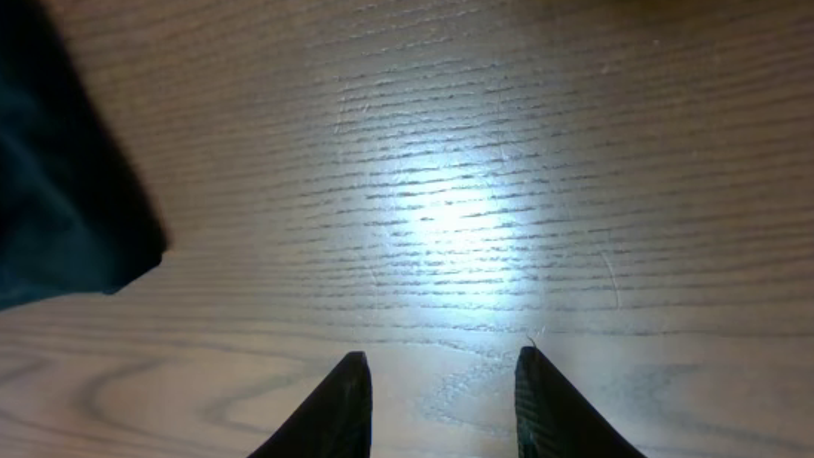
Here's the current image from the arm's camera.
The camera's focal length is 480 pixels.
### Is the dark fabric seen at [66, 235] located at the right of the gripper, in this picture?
No

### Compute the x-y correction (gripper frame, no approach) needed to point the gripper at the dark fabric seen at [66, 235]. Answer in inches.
Go 6.3 in left and 0.9 in down.

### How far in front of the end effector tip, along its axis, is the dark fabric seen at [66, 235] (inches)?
4.2 in along the approach axis.

